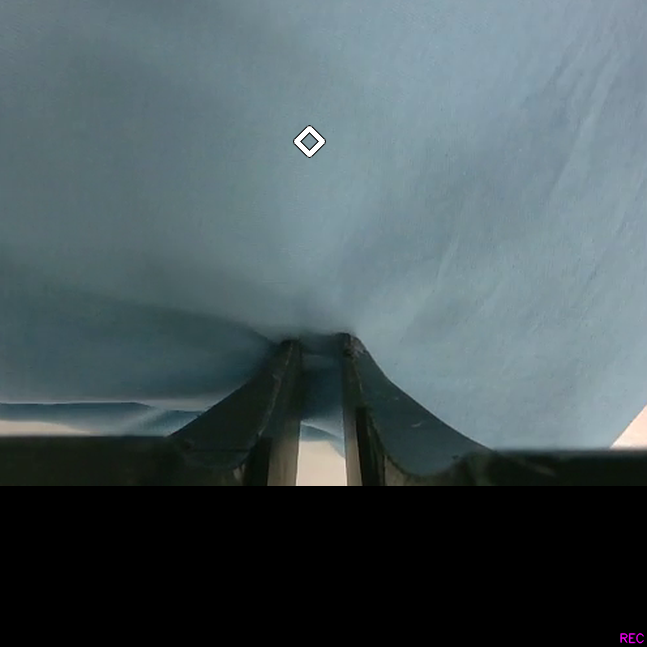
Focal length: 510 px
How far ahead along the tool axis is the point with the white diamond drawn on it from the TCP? 2.1 centimeters
